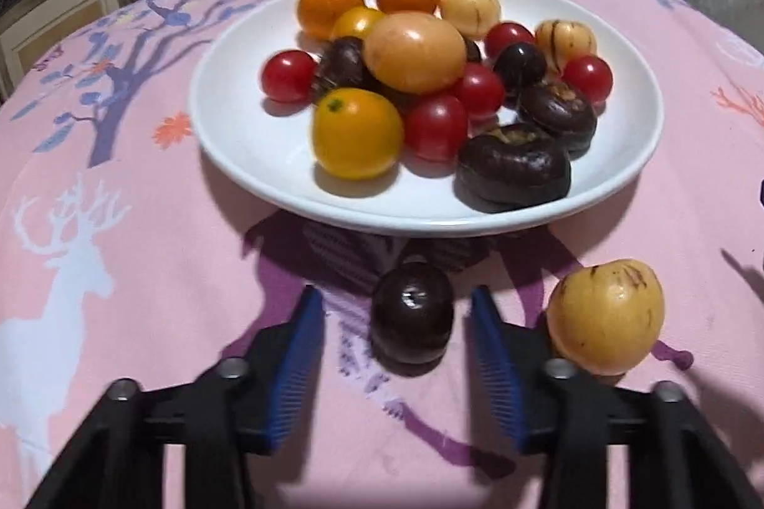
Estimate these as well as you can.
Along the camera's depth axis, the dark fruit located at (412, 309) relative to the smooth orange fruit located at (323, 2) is closer.
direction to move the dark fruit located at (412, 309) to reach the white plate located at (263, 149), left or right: left
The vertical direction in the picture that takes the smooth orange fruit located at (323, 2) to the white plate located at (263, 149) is down.
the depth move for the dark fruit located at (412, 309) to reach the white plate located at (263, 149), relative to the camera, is farther
